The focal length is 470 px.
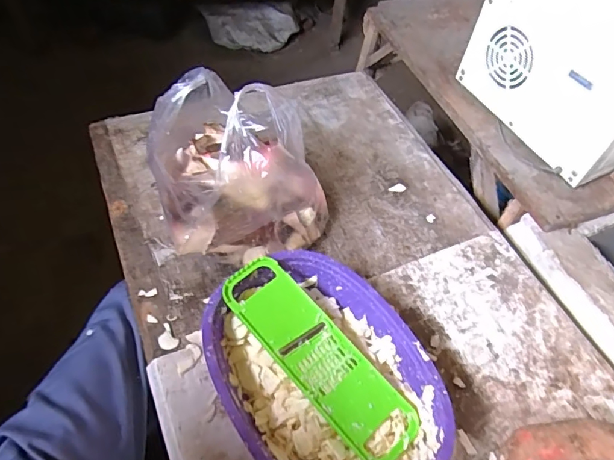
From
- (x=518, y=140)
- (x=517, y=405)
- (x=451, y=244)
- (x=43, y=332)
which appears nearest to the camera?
(x=517, y=405)

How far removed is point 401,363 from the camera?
55.1cm

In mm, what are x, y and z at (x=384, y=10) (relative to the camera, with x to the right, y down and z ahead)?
(178, -505, 1079)

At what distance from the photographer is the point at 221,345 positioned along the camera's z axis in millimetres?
551

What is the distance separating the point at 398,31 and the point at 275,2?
116.5 centimetres

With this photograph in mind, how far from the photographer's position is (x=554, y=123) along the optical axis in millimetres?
754

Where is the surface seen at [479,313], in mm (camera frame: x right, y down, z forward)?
(238, 116, 649)

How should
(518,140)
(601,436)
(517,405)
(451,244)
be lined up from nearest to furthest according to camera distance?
(601,436) → (517,405) → (451,244) → (518,140)

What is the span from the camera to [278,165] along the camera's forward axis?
0.55 metres

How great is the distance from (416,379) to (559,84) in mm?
508

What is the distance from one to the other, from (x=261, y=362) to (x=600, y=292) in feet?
1.62

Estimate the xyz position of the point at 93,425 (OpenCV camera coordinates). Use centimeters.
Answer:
(-24.2, 22.3, 53.0)

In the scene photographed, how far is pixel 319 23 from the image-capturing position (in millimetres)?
2143

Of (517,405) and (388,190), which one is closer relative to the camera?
(517,405)

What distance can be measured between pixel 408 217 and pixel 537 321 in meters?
0.24

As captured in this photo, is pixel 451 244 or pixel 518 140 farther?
pixel 518 140

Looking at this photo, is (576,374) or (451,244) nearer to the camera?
(576,374)

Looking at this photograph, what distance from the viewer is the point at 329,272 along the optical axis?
1.981 ft

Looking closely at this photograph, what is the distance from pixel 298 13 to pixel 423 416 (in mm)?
1983

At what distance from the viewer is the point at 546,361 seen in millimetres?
617

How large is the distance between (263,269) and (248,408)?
16.3cm

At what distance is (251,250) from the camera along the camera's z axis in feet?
2.11

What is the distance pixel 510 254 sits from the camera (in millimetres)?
717
